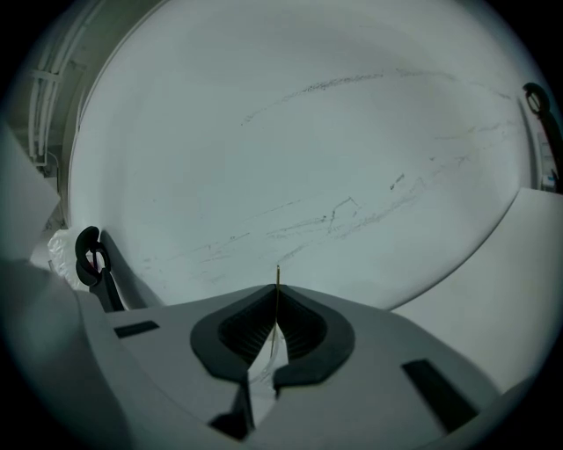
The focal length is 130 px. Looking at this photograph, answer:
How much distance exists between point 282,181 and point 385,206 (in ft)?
0.38

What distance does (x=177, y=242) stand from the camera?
0.18 m

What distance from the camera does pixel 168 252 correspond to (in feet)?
0.62

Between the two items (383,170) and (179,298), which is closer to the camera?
(383,170)

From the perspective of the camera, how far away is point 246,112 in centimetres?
12.4

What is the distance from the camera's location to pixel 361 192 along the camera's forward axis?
0.412ft

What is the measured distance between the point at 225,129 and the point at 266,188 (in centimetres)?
8.8

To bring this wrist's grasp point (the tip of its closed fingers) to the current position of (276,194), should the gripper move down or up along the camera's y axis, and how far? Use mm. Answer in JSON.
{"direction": "up", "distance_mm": 82}

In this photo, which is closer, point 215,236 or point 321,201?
point 321,201

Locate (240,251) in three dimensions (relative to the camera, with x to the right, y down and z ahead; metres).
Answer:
(-0.050, 0.038, 0.163)

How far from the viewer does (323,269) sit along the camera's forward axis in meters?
0.15

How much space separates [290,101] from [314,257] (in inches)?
7.04

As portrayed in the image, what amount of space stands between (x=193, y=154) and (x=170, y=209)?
0.09m

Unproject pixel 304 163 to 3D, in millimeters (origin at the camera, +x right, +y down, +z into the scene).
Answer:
(25, -60, 129)

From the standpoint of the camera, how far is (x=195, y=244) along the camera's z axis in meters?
0.17

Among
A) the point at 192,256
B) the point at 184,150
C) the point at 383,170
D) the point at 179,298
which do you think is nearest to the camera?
the point at 383,170

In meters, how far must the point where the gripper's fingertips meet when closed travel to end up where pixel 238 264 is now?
0.08

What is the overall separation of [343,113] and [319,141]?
4.4 centimetres

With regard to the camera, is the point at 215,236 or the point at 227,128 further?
the point at 215,236

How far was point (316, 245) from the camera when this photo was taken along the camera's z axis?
0.478 feet

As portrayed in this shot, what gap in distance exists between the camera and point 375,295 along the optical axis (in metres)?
0.15

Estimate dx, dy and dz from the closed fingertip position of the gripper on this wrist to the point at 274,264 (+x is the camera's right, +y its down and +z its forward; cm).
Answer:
(0.1, 0.1, 5.2)

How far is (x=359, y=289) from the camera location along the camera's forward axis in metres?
0.15

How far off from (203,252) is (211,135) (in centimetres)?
15.7

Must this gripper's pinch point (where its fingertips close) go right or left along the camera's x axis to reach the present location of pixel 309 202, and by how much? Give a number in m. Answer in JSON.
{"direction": "right", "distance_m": 0.037}

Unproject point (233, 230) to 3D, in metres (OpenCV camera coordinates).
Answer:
(-0.057, 0.011, 0.158)

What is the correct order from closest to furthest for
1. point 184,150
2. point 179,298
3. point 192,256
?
point 184,150
point 192,256
point 179,298
